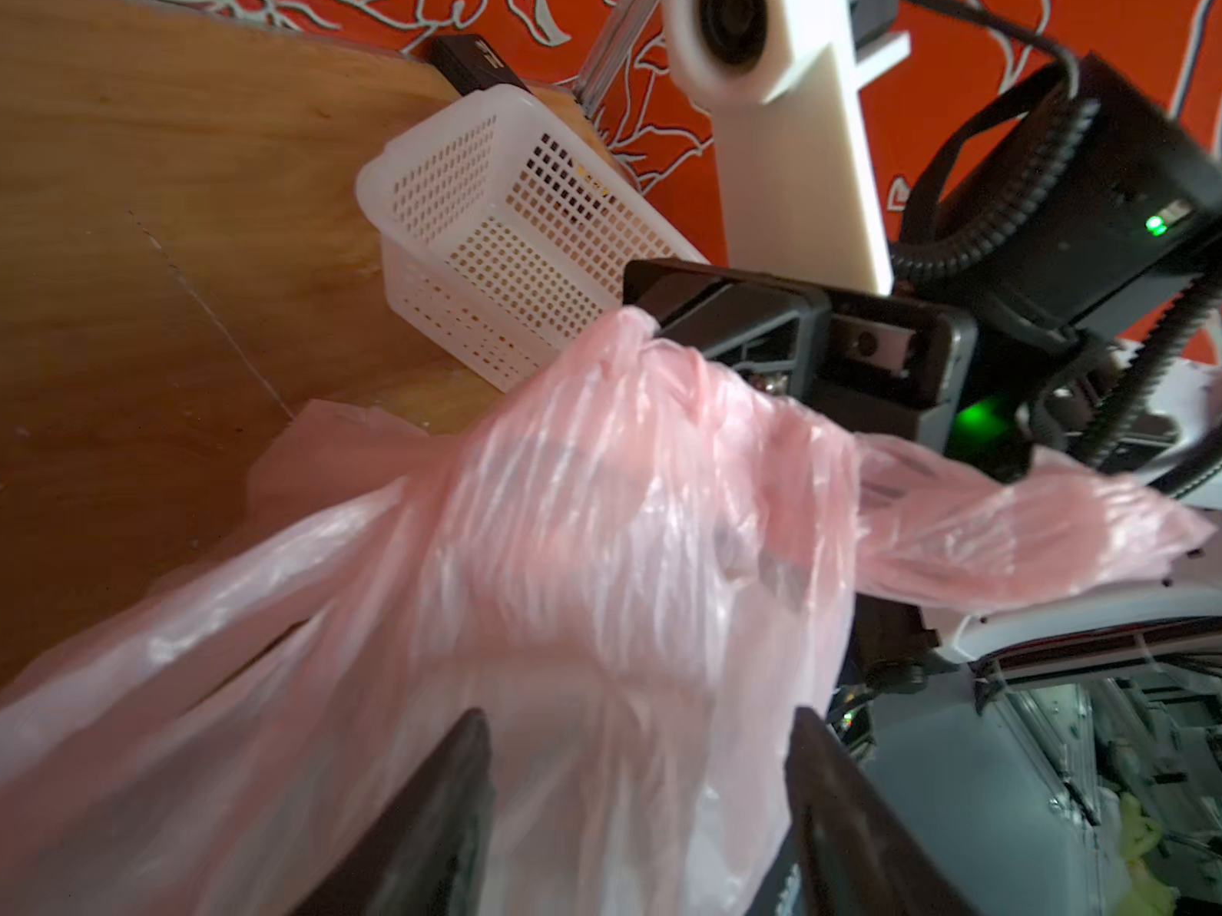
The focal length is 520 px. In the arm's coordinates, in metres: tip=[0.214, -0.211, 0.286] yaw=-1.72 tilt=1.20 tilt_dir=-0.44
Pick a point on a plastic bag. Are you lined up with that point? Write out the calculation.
Plastic bag: pixel (594, 568)
Spot straight below the gripper: (332, 806)
Error right in the image: about -0.017 m, ignoring height (the point only appears right of the landing spot because of the viewpoint)
Error up in the image: about 0.023 m
Image right, in the arm's axes = (cos(yaw), sin(yaw)) = (cos(-1.72), sin(-1.72)) = (-0.149, -0.989)
Image up, in the arm's axes = (-sin(yaw), cos(yaw)) = (0.989, -0.149)
Move = error right * image right + error up * image up = -0.017 * (-0.149, -0.989) + 0.023 * (0.989, -0.149) = (0.025, 0.013) m
New position = tip + move = (0.214, -0.211) + (0.025, 0.013) = (0.239, -0.198) m
Distance to move = sqrt(0.025^2 + 0.013^2) = 0.028 m
Lined up (within 0.02 m)? 0.028 >= 0.02, so no
